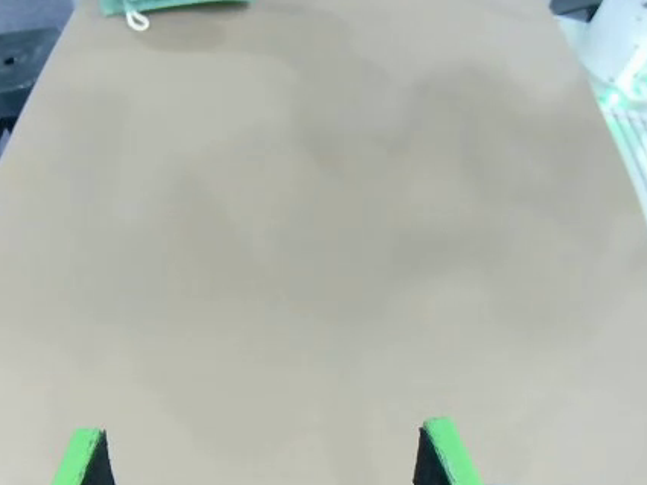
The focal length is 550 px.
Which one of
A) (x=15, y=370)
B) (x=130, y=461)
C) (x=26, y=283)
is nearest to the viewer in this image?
(x=130, y=461)

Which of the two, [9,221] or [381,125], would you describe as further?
[381,125]

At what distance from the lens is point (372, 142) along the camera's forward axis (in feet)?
1.56

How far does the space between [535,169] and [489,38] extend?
205 mm

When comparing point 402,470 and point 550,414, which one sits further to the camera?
point 550,414

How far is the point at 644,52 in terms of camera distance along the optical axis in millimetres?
730

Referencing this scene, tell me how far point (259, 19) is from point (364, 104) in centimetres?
17.2

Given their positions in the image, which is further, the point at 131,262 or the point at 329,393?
the point at 131,262

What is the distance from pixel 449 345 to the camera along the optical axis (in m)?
0.37

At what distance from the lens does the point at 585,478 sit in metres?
0.33

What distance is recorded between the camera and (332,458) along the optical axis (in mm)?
322

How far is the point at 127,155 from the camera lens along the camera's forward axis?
444 mm

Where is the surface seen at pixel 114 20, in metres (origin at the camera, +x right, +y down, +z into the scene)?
(-0.228, -0.255, 0.559)

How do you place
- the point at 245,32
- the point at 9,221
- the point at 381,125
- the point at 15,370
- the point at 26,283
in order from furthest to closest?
1. the point at 245,32
2. the point at 381,125
3. the point at 9,221
4. the point at 26,283
5. the point at 15,370

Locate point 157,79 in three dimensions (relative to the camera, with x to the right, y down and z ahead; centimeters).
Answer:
(-15.7, -16.0, 50.2)

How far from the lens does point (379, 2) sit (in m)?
0.61

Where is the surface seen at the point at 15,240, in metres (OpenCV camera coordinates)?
(-0.240, -0.005, 0.388)

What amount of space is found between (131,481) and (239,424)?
0.252 ft

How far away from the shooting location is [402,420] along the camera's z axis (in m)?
0.34

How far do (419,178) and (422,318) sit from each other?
0.13m

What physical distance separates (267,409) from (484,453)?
14.5 centimetres

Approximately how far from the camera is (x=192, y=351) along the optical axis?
353 mm

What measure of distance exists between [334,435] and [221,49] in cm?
39.4
